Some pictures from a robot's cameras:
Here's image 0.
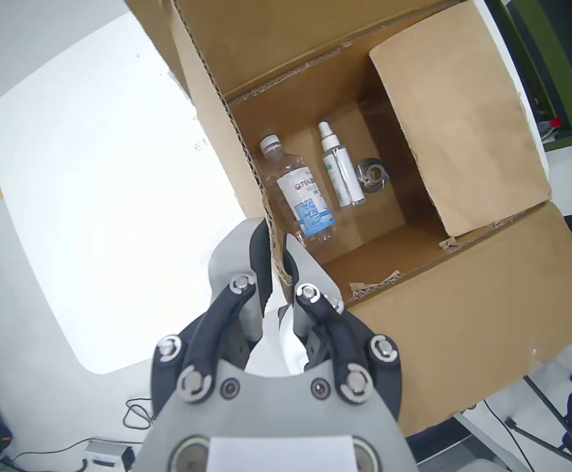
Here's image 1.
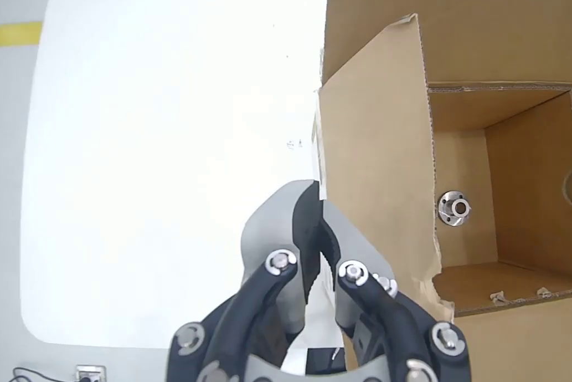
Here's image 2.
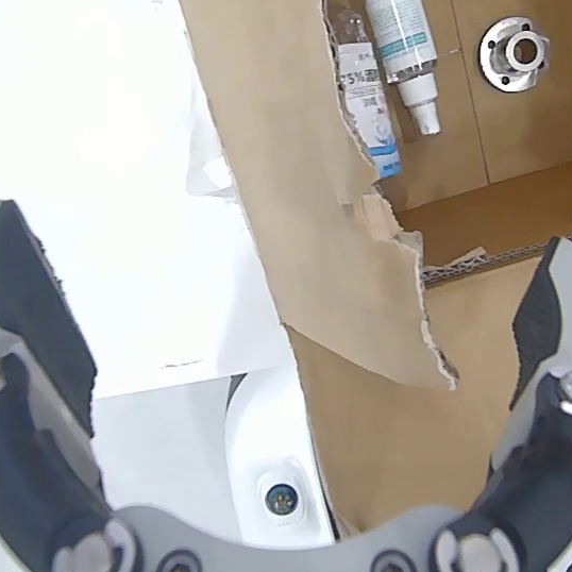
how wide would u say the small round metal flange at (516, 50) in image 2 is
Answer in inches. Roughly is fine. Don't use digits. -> Two inches
